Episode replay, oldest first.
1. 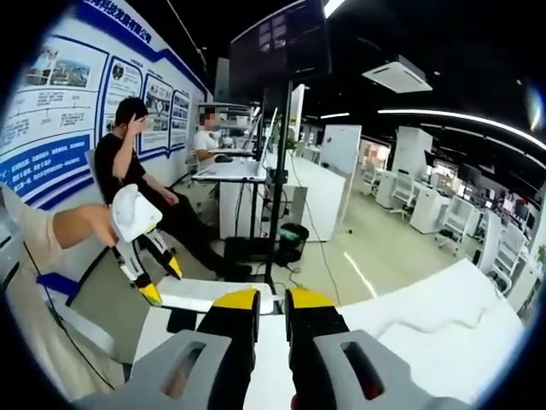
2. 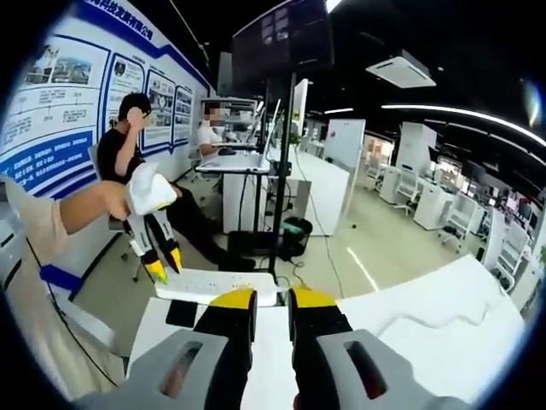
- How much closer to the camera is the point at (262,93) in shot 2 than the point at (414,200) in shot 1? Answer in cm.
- 161 centimeters
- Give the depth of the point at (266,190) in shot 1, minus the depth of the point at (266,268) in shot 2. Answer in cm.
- 36 centimeters
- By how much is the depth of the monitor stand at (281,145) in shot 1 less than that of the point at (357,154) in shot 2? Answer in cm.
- 106 centimeters
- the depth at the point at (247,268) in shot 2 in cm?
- Around 132 centimeters
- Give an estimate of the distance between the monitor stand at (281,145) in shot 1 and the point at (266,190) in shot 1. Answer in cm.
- Around 98 centimeters
